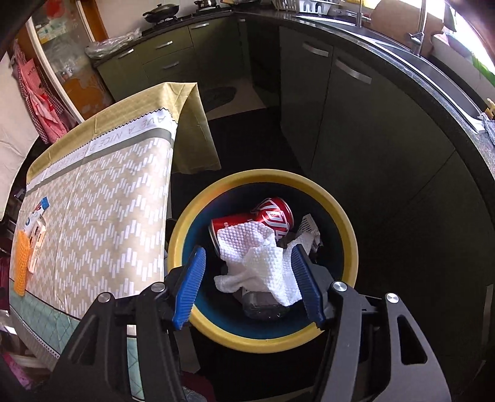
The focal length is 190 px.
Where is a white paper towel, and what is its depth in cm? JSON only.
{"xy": [258, 265], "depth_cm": 19.9}
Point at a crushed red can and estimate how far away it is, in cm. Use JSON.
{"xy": [274, 212], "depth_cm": 24.3}
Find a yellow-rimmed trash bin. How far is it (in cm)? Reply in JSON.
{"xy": [217, 314], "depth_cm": 20.9}
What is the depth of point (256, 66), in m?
1.062
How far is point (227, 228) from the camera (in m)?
0.229
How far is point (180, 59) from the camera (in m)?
1.179
